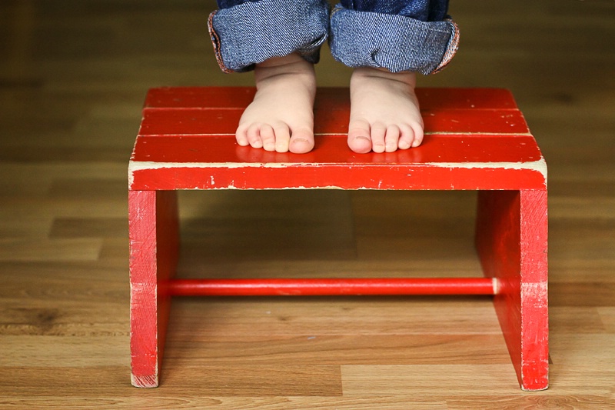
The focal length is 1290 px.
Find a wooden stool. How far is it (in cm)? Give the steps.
Location: (439, 164)
Edges: (128, 195), (543, 213)
Size in the image = √((543 - 128)² + (213 - 195)²) = 415 px
Real size ≈ 31.0 cm
Distance from the camera = focal length · real size / size in the image = 1290 · 31.0 / 415 = 96.4 cm
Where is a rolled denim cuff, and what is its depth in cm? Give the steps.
Location: (392, 41)
Edges: (332, 35), (457, 48)
Size in the image = √((457 - 332)² + (48 - 35)²) = 126 px
Real size ≈ 9.7 cm
Distance from the camera = focal length · real size / size in the image = 1290 · 9.7 / 126 = 99.3 cm
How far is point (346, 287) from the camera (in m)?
1.037
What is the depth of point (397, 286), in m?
1.036
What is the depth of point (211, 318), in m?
1.055
